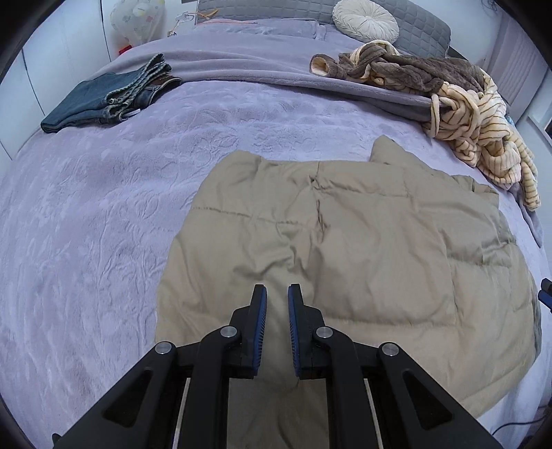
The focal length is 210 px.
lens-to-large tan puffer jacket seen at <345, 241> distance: 13.8 cm.
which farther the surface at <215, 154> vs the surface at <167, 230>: The surface at <215, 154>.
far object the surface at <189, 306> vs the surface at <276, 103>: The surface at <276, 103>.
